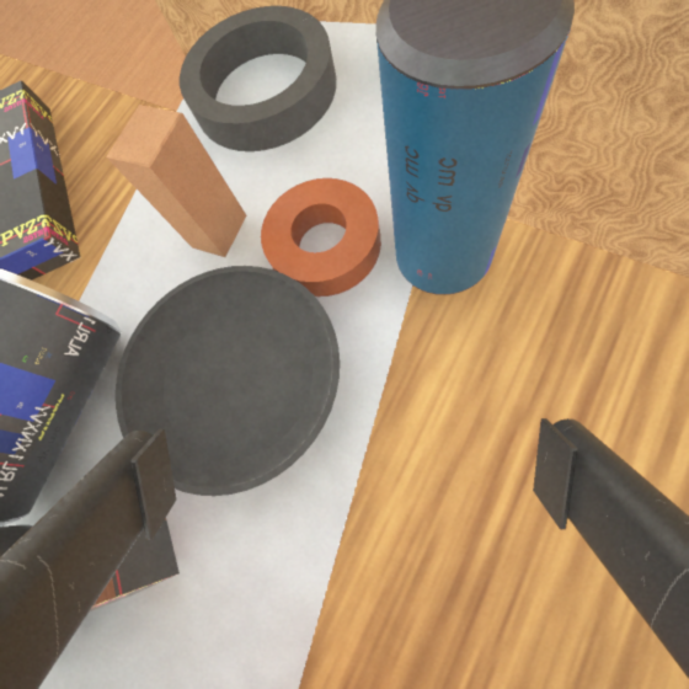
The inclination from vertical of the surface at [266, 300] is 52 deg.
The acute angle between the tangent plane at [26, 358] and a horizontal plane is 52 deg.
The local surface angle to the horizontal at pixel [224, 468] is 40 deg.
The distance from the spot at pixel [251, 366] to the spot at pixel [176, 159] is 10.9 centimetres.
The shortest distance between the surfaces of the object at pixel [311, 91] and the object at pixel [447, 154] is 10.6 centimetres.
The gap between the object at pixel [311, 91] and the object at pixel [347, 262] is 5.3 centimetres.
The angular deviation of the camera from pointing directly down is 21 deg.
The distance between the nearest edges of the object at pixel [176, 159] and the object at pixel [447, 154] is 10.0 centimetres.
